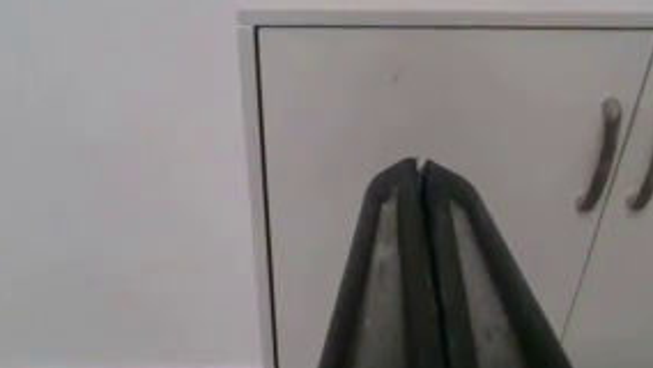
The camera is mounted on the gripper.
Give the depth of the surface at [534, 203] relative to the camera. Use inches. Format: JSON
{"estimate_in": 22.7}
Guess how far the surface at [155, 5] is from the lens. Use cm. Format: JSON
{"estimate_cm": 79.1}
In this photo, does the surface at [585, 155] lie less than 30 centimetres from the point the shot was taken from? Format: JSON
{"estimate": false}
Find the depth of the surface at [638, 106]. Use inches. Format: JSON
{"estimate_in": 20.7}
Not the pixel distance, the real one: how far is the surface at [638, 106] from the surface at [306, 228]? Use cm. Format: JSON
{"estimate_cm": 25.4}
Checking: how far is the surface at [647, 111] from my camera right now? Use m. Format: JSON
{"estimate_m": 0.530}
